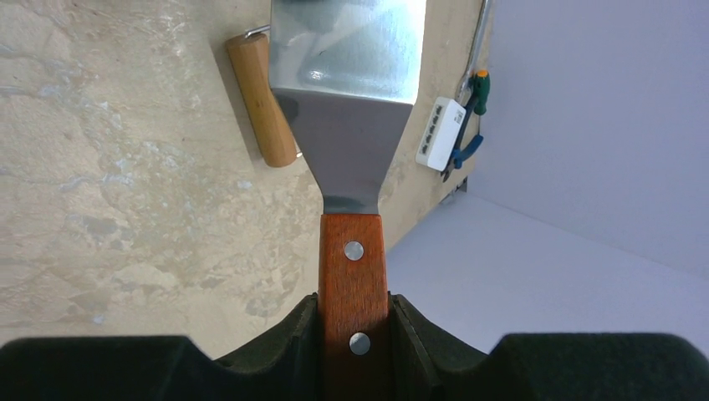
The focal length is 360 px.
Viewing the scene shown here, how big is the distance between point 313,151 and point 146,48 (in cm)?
19.3

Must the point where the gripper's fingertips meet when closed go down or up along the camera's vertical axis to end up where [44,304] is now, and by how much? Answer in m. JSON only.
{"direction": "down", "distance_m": 0.039}

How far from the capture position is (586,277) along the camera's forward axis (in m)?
0.59

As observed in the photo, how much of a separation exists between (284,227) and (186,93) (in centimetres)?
17.1

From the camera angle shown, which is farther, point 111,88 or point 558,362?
point 111,88

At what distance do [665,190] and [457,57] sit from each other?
0.37 m

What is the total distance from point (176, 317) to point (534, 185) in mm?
628

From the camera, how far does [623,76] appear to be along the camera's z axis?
50.9 centimetres

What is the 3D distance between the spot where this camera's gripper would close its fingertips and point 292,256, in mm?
277

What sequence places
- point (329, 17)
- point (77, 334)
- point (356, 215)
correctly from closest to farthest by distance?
point (329, 17)
point (356, 215)
point (77, 334)

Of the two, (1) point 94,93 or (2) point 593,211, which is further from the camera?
(2) point 593,211

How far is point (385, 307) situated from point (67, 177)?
0.746ft

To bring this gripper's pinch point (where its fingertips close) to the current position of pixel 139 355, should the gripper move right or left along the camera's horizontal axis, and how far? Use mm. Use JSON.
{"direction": "left", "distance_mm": 18}

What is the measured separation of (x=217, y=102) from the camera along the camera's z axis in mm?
277

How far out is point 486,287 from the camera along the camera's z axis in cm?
58.6

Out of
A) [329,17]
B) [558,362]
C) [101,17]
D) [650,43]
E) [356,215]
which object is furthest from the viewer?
[650,43]

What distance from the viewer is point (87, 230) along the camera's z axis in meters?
0.24

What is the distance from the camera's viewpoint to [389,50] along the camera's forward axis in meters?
0.09

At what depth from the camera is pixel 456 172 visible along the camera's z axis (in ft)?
2.27

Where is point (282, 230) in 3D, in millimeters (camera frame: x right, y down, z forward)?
(-84, 26, 385)

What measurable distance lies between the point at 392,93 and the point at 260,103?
213 millimetres

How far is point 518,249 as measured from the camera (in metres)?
0.65

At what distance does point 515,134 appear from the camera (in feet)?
2.17

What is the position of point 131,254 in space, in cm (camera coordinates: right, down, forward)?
(-17.2, 3.7, 26.9)

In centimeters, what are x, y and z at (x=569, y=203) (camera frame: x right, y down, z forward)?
(38.0, -0.4, 65.7)

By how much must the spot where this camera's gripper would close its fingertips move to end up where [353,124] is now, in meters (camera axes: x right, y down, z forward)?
(0.000, -0.047, -0.053)

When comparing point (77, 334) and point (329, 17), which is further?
point (77, 334)
